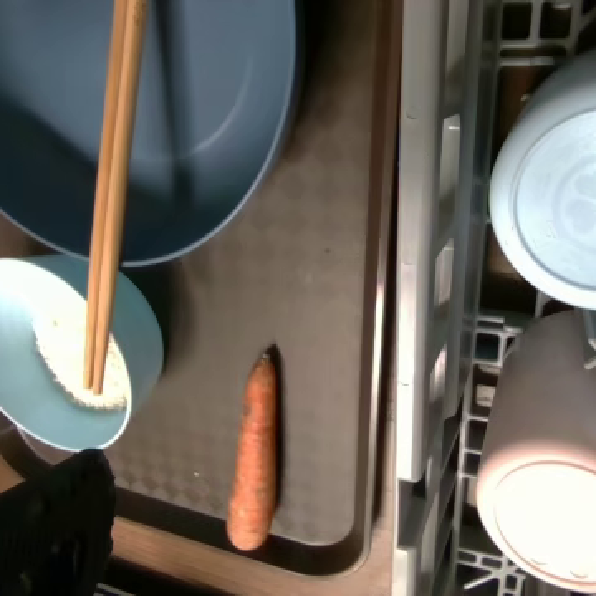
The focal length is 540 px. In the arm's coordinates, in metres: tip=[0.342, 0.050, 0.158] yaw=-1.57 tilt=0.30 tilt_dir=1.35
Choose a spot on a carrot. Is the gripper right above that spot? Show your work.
Carrot: at (252, 505)
Where the gripper would land: (435, 329)
Offset right in the picture ≈ -0.111 m
Offset up in the picture ≈ -0.160 m
Picture right, in the arm's axes = (cos(yaw), sin(yaw)) = (cos(-1.57), sin(-1.57)) = (0.001, -1.000)
Picture up, in the arm's axes = (-sin(yaw), cos(yaw)) = (1.000, 0.001)
Move = offset right × picture right + offset up × picture up = -0.111 × (0.001, -1.000) + (-0.160) × (1.000, 0.001) = (-0.160, 0.111) m
Goal = tip + move = (0.342, 0.050) + (-0.160, 0.111) = (0.182, 0.161) m
Distance to move = √((-0.160)² + 0.111²) = 0.195 m
Lined up (within 0.02 m)? 0.195 ≥ 0.02, so no
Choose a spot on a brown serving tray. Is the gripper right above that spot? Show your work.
Brown serving tray: at (280, 287)
Where the gripper would land: (435, 329)
Offset right in the picture ≈ -0.097 m
Offset up in the picture ≈ -0.030 m (as if seen from straight overhead; perspective puts the point's pixel above the landing spot)
Picture right, in the arm's axes = (cos(yaw), sin(yaw)) = (cos(-1.57), sin(-1.57)) = (0.001, -1.000)
Picture up, in the arm's axes = (-sin(yaw), cos(yaw)) = (1.000, 0.001)
Move = offset right × picture right + offset up × picture up = -0.097 × (0.001, -1.000) + (-0.030) × (1.000, 0.001) = (-0.030, 0.097) m
Goal = tip + move = (0.342, 0.050) + (-0.030, 0.097) = (0.312, 0.147) m
Distance to move = √((-0.030)² + 0.097²) = 0.102 m
Lined up (within 0.02 m)? 0.102 ≥ 0.02, so no
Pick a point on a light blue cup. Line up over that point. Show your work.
Light blue cup: at (12, 287)
Where the gripper would land: (435, 329)
Offset right in the picture ≈ -0.250 m
Offset up in the picture ≈ -0.038 m (as if seen from straight overhead; perspective puts the point's pixel above the landing spot)
Picture right, in the arm's axes = (cos(yaw), sin(yaw)) = (cos(-1.57), sin(-1.57)) = (0.001, -1.000)
Picture up, in the arm's axes = (-sin(yaw), cos(yaw)) = (1.000, 0.001)
Move = offset right × picture right + offset up × picture up = -0.250 × (0.001, -1.000) + (-0.038) × (1.000, 0.001) = (-0.038, 0.250) m
Goal = tip + move = (0.342, 0.050) + (-0.038, 0.250) = (0.304, 0.300) m
Distance to move = √((-0.038)² + 0.250²) = 0.253 m
Lined up already (within 0.02 m)? 0.253 ≥ 0.02, so no
